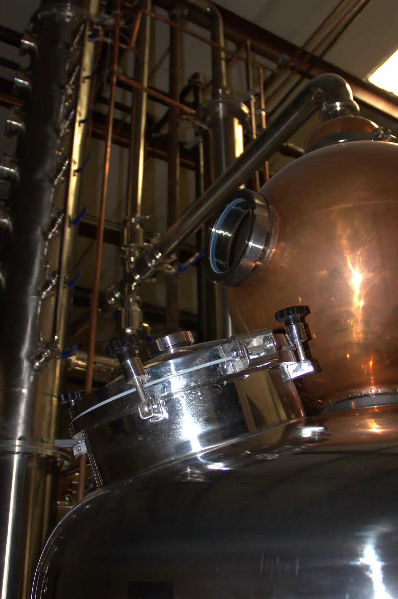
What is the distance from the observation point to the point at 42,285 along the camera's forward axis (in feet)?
4.02

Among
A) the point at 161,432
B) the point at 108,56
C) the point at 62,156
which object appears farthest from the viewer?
the point at 108,56

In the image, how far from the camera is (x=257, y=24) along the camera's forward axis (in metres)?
2.43

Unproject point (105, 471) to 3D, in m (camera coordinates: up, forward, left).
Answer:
(-0.18, 0.60, 0.10)

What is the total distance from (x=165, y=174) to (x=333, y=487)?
113 inches

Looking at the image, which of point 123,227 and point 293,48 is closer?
point 123,227

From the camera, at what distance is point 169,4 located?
2.17 meters

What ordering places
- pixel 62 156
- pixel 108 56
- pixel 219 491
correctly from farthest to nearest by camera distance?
1. pixel 108 56
2. pixel 62 156
3. pixel 219 491

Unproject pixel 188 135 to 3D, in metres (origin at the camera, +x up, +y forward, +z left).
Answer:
(0.83, 2.82, 0.05)

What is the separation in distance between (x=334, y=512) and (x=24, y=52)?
61.4 inches

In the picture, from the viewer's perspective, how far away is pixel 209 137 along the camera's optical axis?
172 cm

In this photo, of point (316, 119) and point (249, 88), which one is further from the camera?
point (316, 119)

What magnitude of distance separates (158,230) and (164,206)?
176 mm

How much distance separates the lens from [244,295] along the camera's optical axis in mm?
707

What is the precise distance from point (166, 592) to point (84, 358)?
3.17 ft

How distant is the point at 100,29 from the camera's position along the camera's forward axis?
1.55 metres

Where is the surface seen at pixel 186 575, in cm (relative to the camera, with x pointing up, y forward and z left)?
(-19, 39, 1)

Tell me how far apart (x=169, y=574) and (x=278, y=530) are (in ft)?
0.28

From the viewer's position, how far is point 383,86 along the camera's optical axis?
2.82 m

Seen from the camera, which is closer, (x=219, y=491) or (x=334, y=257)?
(x=219, y=491)

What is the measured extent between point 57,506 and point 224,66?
1483mm

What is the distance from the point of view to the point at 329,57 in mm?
2623

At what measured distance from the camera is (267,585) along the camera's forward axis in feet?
1.17
